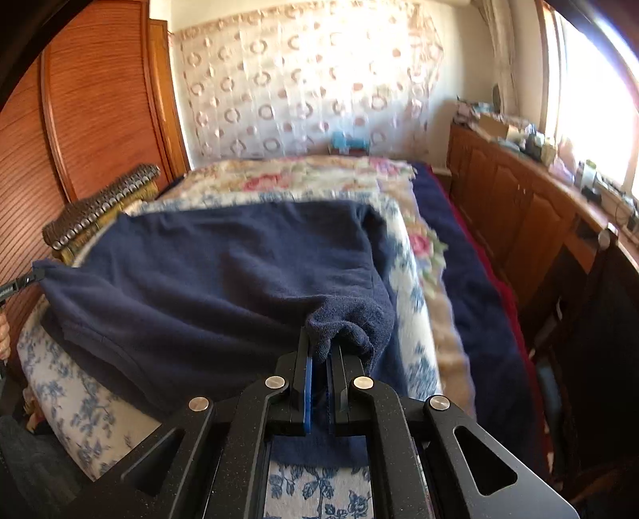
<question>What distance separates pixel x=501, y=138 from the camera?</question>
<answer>~1109 mm.</answer>
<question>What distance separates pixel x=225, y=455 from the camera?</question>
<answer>~46 mm.</answer>
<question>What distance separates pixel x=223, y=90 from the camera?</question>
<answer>~1640 mm.</answer>
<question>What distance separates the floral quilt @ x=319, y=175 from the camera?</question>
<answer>~1226 mm.</answer>
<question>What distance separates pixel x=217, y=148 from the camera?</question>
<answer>~2029 mm.</answer>
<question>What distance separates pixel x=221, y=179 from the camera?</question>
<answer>~1245 mm.</answer>
